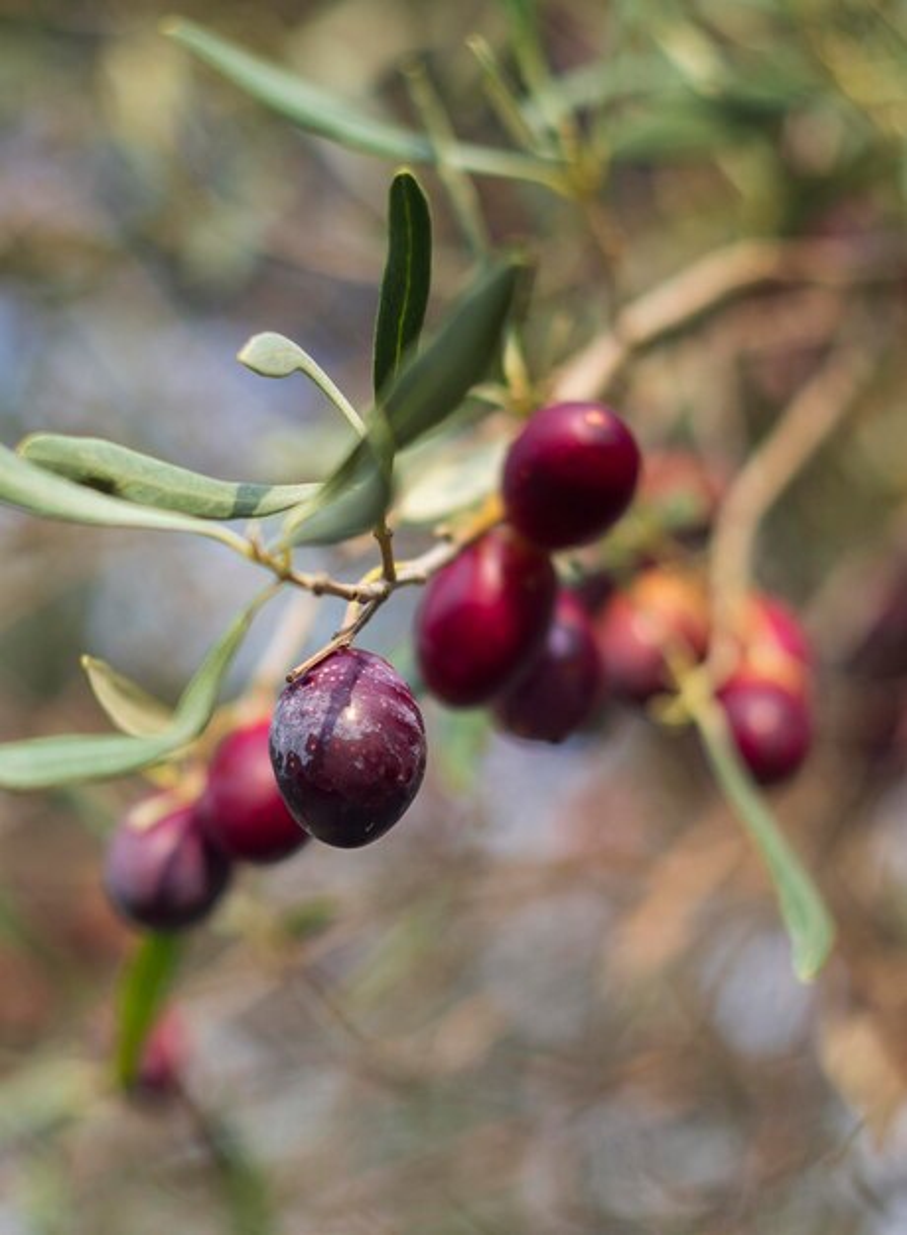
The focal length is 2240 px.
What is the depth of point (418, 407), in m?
0.199
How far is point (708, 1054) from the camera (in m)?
0.415
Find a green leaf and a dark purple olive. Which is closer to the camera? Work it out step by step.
Green leaf: pixel (342, 113), depth ~ 28.7 cm
Dark purple olive: pixel (348, 748), depth ~ 21.0 cm
Comparison: 21.0 < 28.7
Answer: dark purple olive
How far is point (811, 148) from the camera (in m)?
0.401
